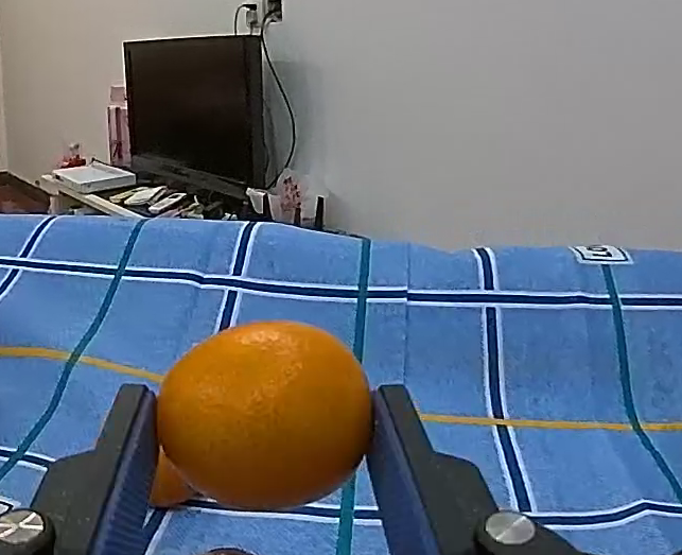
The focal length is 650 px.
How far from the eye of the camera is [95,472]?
90 mm

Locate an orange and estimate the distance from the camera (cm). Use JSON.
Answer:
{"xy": [264, 430], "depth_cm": 10.5}

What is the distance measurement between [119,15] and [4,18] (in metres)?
1.768

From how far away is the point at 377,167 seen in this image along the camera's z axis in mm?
1681

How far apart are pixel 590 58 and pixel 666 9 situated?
7.83 inches

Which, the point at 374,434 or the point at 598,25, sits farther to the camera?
the point at 598,25

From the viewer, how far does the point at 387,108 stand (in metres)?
1.612

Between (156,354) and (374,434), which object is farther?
(156,354)

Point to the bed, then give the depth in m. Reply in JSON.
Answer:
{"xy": [570, 343], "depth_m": 0.353}

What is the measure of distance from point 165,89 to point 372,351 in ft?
6.304

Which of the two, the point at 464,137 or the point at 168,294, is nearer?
the point at 168,294

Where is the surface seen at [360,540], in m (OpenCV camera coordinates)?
(0.010, 0.104, 0.243)

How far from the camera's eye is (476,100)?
1419 mm

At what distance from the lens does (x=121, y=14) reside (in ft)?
8.064

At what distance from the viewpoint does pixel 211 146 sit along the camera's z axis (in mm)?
1959

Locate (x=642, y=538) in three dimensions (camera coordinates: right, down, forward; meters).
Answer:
(0.123, 0.105, 0.228)

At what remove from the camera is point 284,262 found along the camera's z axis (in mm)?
400

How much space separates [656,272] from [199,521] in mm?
301

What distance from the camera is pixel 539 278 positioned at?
37.8 centimetres
